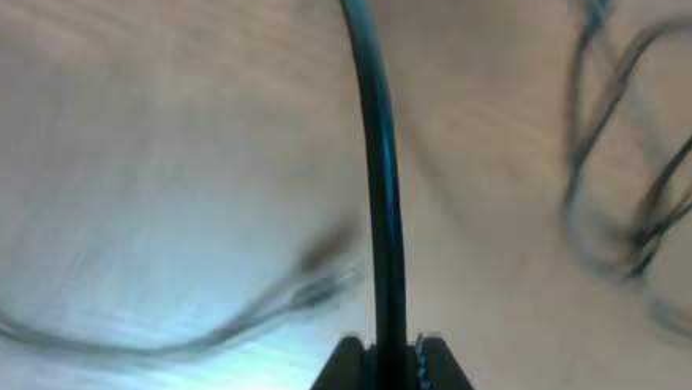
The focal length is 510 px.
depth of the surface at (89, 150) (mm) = 303
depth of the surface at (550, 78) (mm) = 337
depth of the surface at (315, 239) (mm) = 322
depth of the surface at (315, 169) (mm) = 320
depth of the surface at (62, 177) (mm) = 302
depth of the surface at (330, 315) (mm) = 325
